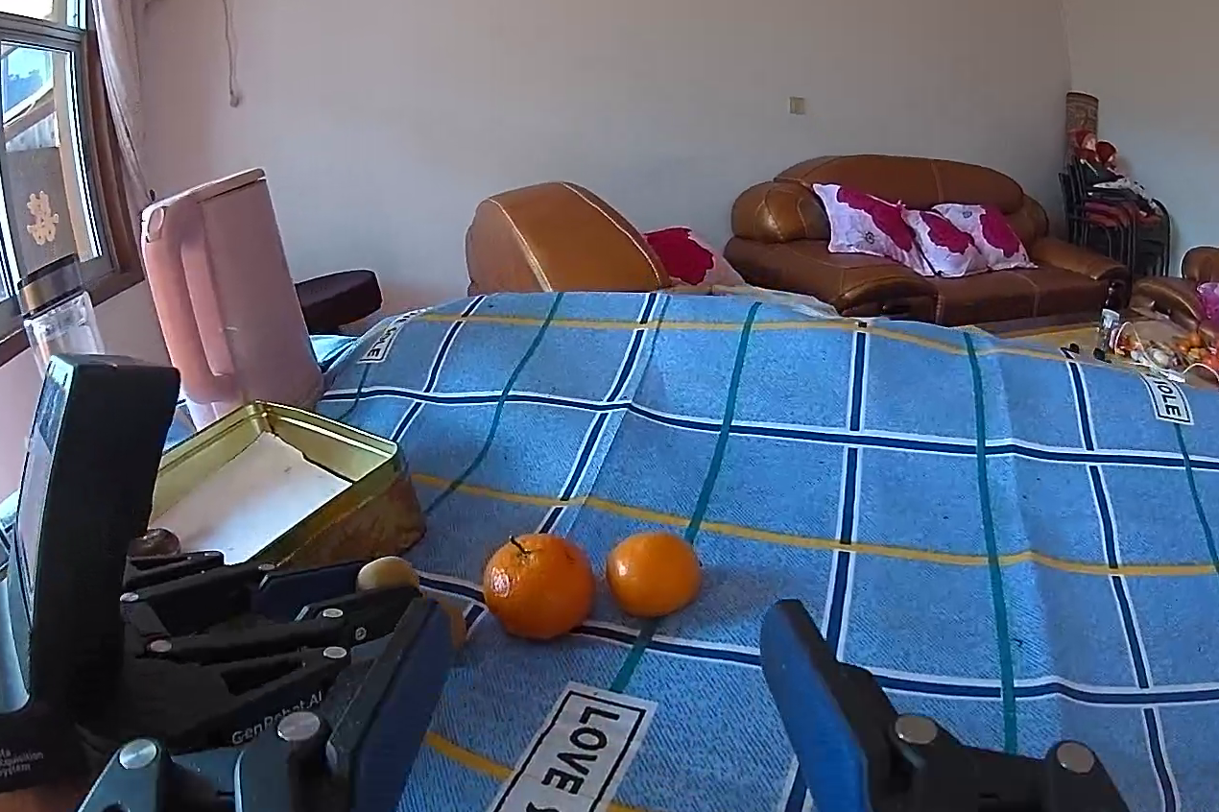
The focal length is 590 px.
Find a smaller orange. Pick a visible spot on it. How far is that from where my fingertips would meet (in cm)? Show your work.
Where the fingertips would meet: at (607, 617), depth ≈ 12.9 cm
Smaller orange: at (652, 572), depth ≈ 23.9 cm
Ahead = object depth − fingertip depth = 23.9 − 12.9 = 11.0 cm
Right of the fingertips ≈ 1.9 cm
Down from the fingertips ≈ 1.2 cm
Straight-line distance = √(ahead² + right² + down²) = √(11.0² + 1.9² + 1.2²) = 11.2 cm
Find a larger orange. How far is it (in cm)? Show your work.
Location: (539, 585)
Edges: (483, 578), (593, 593)
Size in pixels = √((593 − 483)² + (593 − 578)²) = 111 px
Actual size ≈ 4.7 cm
Depth = focal length × actual size / size in pixels = 590 × 4.7 / 111 = 25.0 cm
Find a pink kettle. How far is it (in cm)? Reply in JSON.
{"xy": [220, 281], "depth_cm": 38.2}
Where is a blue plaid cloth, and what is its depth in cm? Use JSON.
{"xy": [1040, 563], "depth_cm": 22.4}
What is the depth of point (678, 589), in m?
0.24
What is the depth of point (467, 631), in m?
0.25
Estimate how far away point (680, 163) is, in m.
2.42
